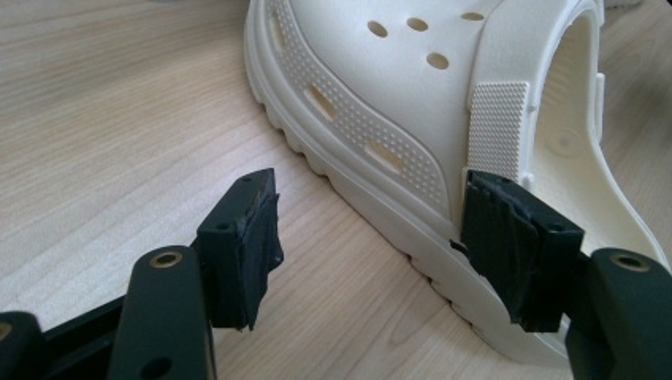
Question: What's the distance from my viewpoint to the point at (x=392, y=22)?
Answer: 13.8 cm

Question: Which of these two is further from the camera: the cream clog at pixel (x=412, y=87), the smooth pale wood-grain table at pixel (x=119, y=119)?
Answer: The smooth pale wood-grain table

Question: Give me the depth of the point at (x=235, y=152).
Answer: 16.5 cm

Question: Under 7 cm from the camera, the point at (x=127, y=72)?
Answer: No

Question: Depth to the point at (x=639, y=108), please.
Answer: 30.6 cm

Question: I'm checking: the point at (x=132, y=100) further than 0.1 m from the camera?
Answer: Yes

